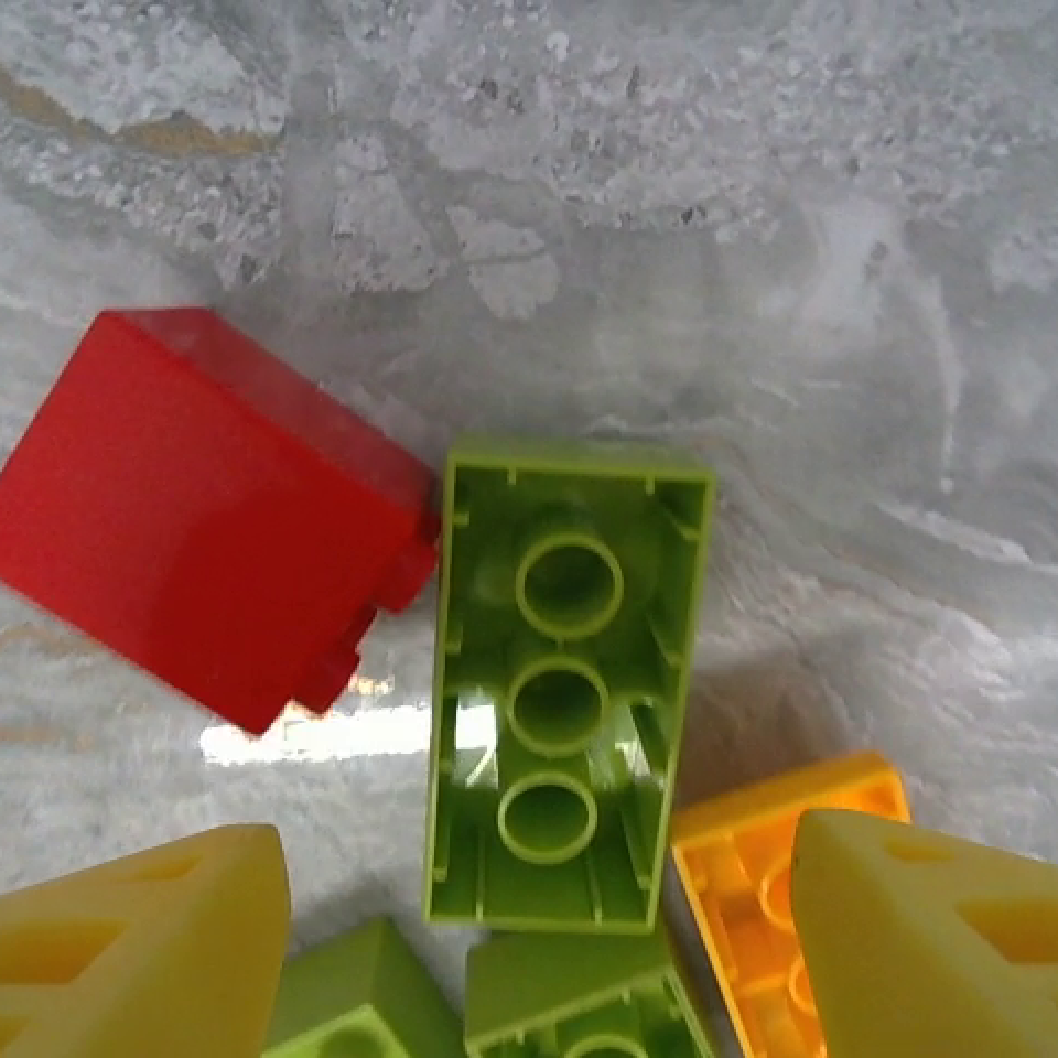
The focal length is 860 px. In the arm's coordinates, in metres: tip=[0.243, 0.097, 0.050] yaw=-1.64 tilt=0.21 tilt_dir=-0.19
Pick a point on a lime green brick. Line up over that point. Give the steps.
Lime green brick: pixel (574, 992)
Spot straight below the gripper: (534, 772)
Gap right in the image ≈ 0.005 m
Gap up in the image ≈ -0.036 m
Image right, in the arm's axes = (cos(yaw), sin(yaw)) = (cos(-1.64), sin(-1.64)) = (-0.069, -0.998)
Image up, in the arm's axes = (-sin(yaw), cos(yaw)) = (0.998, -0.069)
Move = gap right × image right + gap up × image up = 0.005 × (-0.069, -0.998) + (-0.036) × (0.998, -0.069) = (-0.036, -0.003) m
Goal = tip + move = (0.243, 0.097) + (-0.036, -0.003) = (0.207, 0.094) m
Distance to move = √((-0.036)² + (-0.003)²) = 0.036 m
Lined up already (within 0.02 m)? 0.036 ≥ 0.02, so no
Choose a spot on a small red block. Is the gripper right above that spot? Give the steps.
Small red block: pixel (190, 505)
Spot straight below the gripper: (534, 772)
Gap right in the image ≈ -0.035 m
Gap up in the image ≈ 0.038 m
Image right, in the arm's axes = (cos(yaw), sin(yaw)) = (cos(-1.64), sin(-1.64)) = (-0.069, -0.998)
Image up, in the arm's axes = (-sin(yaw), cos(yaw)) = (0.998, -0.069)
Move = gap right × image right + gap up × image up = -0.035 × (-0.069, -0.998) + 0.038 × (0.998, -0.069) = (0.040, 0.032) m
Goal = tip + move = (0.243, 0.097) + (0.040, 0.032) = (0.283, 0.129) m
Distance to move = √(0.040² + 0.032²) = 0.051 m
Lined up (within 0.02 m)? 0.051 ≥ 0.02, so no
